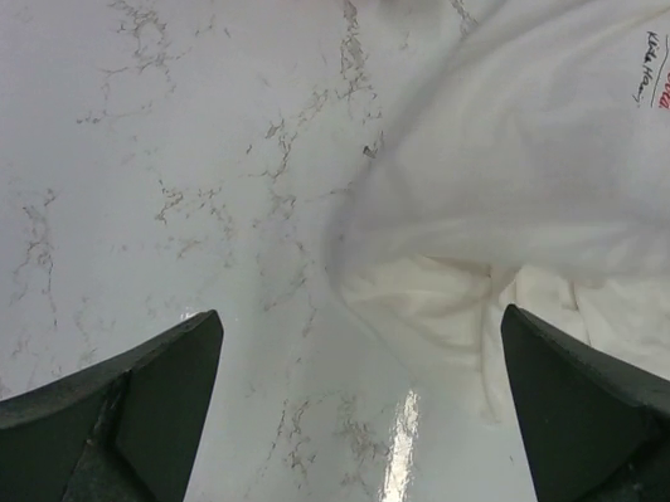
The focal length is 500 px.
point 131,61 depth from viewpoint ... 35.9 cm
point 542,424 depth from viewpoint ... 11.3 cm
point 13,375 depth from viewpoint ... 31.1 cm
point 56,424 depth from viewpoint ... 7.3 cm
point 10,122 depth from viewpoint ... 33.9 cm
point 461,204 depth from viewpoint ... 36.3 cm
